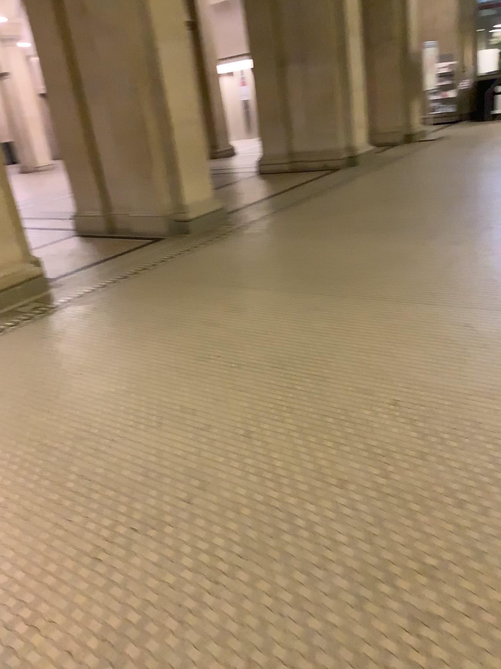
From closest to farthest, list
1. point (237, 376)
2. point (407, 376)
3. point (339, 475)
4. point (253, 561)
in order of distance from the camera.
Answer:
point (253, 561) < point (339, 475) < point (407, 376) < point (237, 376)

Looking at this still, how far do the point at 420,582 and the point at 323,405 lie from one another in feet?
3.40

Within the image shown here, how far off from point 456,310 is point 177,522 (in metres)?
2.15

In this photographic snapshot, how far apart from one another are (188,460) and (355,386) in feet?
2.89

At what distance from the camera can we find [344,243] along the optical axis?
495cm

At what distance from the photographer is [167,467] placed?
225 cm

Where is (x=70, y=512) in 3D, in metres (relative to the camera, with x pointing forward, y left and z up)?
(2.07, 0.67, -0.69)

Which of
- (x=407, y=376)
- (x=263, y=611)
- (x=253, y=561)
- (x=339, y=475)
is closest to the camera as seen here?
(x=263, y=611)

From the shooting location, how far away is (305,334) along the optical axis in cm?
328

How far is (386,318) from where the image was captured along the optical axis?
3.33 m

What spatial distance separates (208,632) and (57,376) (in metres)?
2.06

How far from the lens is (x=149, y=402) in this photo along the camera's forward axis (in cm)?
278

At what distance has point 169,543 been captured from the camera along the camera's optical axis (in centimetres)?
185

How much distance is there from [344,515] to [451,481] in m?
0.41

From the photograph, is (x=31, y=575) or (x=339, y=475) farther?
(x=339, y=475)

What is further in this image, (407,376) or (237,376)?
(237,376)

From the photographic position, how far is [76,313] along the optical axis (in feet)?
13.9

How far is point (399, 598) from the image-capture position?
1538 millimetres

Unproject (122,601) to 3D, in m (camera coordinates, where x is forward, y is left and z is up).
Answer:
(1.66, 0.38, -0.82)

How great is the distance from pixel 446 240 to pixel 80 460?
11.6 ft

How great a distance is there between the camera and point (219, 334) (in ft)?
11.4

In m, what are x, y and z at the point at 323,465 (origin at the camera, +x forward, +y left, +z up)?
(2.13, -0.29, -0.53)

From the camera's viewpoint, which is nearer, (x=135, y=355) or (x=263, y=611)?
(x=263, y=611)
